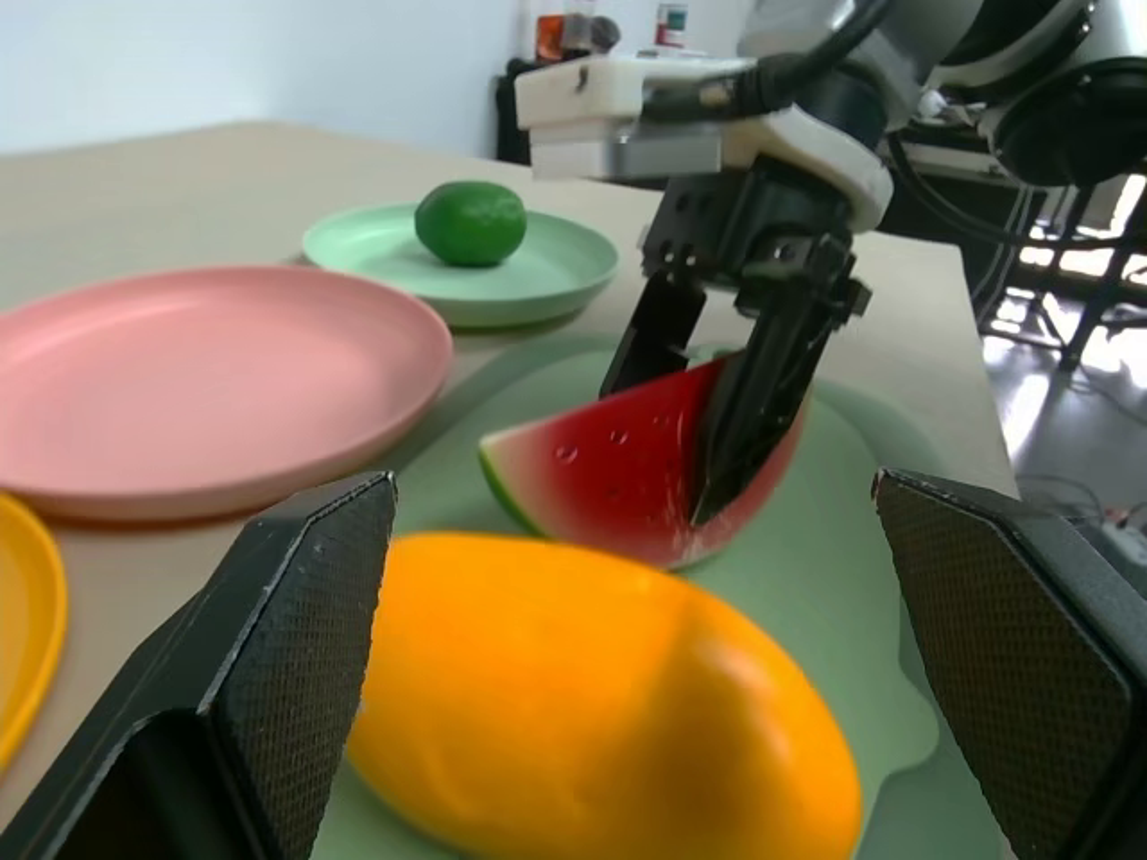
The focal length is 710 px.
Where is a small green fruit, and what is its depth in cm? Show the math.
Pixel: (470, 223)
Edge pixels: (414, 224), (526, 224)
Span in the image = 526 - 414 = 112 px
Actual span ≈ 7.0 cm
Depth = focal length · actual span / span in the image = 710 · 7.0 / 112 = 44.4 cm
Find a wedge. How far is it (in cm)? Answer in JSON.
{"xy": [637, 470], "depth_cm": 20.6}
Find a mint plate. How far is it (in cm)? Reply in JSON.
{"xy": [463, 276], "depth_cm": 45.0}
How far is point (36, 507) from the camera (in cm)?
21.5
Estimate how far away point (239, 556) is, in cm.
7.0
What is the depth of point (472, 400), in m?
0.31
